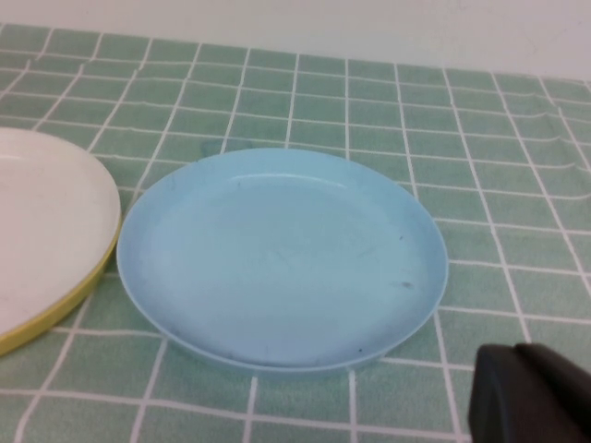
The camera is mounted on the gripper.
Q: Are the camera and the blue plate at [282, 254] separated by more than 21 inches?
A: no
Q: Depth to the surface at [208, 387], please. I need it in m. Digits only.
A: 0.272
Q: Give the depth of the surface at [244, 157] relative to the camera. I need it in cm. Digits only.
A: 40.0
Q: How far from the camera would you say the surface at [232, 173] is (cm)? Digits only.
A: 39.4
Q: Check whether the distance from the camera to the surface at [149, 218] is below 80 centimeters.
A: yes
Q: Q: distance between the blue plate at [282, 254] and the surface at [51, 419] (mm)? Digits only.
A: 153
